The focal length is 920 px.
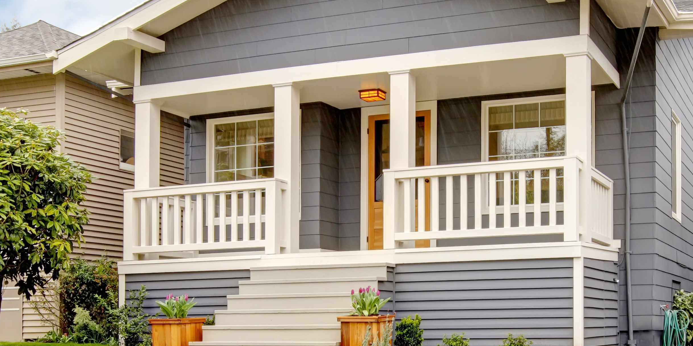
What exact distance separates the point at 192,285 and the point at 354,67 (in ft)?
9.66

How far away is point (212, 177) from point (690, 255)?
6.30 m

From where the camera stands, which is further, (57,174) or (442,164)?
(442,164)

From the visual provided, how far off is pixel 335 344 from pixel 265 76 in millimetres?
3361

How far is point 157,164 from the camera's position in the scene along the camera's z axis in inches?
422

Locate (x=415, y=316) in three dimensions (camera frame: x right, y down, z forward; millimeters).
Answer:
(658, 1371, 8871)

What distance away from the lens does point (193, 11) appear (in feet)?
34.5

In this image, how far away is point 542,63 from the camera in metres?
9.35

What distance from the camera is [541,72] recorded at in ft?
31.9

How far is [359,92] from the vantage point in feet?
35.0

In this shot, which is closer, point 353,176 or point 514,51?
point 514,51

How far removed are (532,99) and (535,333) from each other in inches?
126

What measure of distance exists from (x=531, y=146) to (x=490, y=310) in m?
2.63

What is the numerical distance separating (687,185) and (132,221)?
7051 mm

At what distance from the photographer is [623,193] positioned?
32.5 feet

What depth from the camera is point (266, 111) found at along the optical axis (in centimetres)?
1182

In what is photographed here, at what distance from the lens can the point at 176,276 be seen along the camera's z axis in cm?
996

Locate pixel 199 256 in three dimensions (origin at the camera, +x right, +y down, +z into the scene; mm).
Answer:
(-1713, 975, 10635)

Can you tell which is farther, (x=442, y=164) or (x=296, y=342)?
(x=442, y=164)

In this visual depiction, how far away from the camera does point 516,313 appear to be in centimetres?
859

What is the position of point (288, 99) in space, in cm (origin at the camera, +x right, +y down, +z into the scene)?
(-63, -81, 1004)
